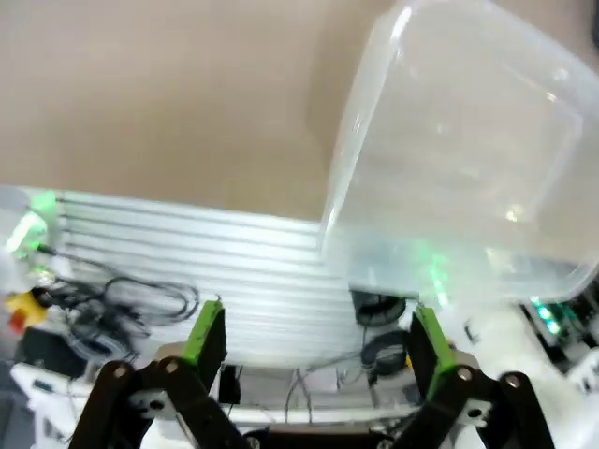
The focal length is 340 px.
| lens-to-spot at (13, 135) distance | 9 inches. |
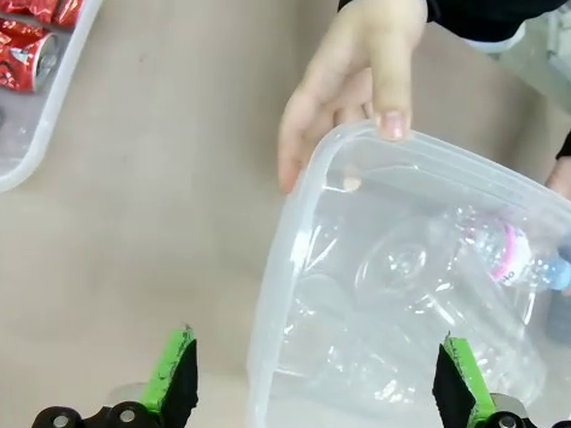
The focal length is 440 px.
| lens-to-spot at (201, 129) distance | 17 inches. |
